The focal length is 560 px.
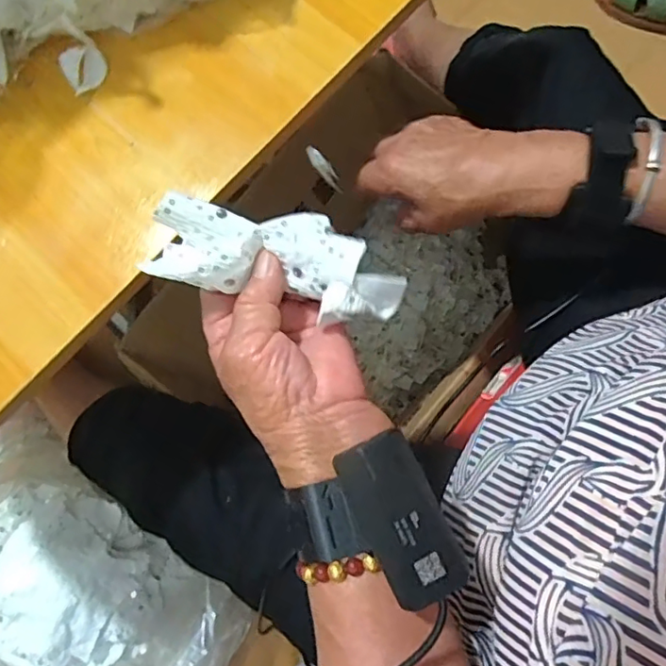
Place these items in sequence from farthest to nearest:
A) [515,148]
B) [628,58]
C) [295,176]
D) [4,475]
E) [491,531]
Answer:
[628,58] > [295,176] > [4,475] > [515,148] > [491,531]

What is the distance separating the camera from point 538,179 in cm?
33.2

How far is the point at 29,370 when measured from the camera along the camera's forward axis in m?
0.32

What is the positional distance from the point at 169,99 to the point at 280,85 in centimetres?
6.9

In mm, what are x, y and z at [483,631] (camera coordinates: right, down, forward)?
(80, 158, 299)

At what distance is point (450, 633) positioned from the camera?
27.0 cm

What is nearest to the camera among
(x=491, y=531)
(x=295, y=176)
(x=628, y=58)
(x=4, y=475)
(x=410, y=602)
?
(x=410, y=602)

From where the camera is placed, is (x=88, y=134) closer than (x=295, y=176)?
Yes

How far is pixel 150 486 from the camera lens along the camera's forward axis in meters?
0.52

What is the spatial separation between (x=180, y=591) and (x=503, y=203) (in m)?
0.55

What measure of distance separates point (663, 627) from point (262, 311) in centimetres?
20.8

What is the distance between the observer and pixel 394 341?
741 mm

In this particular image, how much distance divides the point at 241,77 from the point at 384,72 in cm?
33.7

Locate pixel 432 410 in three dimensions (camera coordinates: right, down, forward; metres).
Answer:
(0.107, 0.084, 0.605)

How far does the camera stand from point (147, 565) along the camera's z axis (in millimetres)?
602

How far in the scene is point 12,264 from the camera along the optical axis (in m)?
0.33

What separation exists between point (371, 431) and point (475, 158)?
0.601 ft

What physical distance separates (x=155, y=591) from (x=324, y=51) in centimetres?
56.2

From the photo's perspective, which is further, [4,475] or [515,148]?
[4,475]

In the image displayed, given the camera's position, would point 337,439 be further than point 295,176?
No

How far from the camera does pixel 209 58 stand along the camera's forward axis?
1.137ft

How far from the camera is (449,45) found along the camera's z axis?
0.74 meters

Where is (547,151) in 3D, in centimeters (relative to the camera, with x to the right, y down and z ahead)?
(12.6, -10.7, 33.0)
